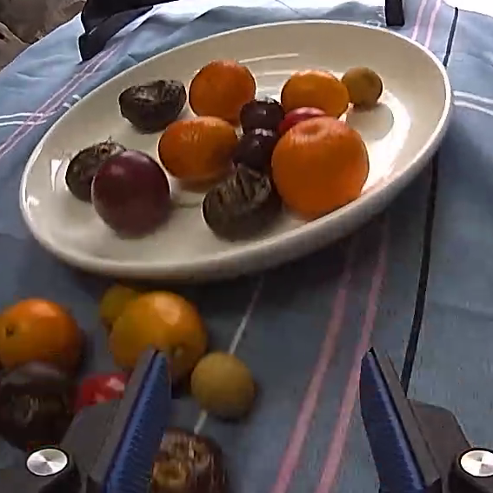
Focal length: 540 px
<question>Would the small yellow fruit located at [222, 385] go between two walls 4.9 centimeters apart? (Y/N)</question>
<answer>Y</answer>
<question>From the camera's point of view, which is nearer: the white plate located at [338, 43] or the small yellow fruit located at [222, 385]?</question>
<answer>It's the small yellow fruit.</answer>
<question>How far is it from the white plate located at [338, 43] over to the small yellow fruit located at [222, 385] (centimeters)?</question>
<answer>26.5 centimeters or so.</answer>
